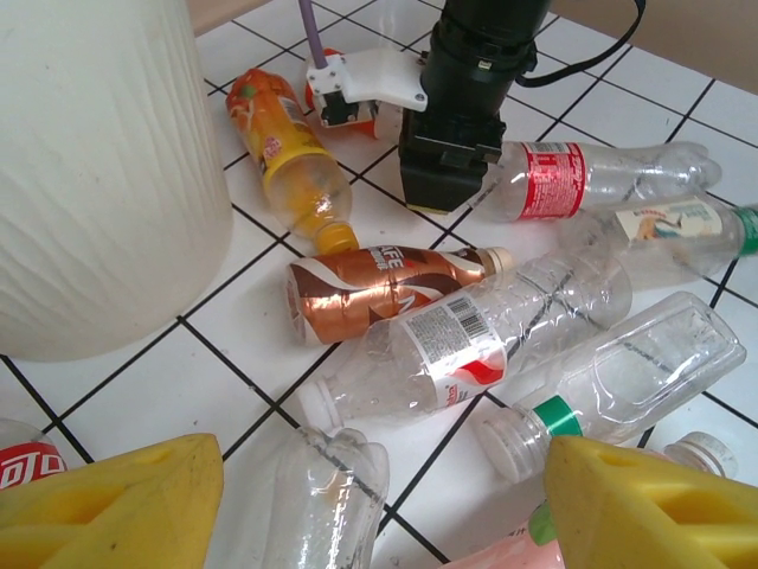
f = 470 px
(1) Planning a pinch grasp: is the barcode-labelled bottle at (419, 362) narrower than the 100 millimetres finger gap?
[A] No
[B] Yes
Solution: B
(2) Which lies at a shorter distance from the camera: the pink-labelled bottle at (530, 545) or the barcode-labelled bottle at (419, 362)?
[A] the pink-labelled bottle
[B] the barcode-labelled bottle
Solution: A
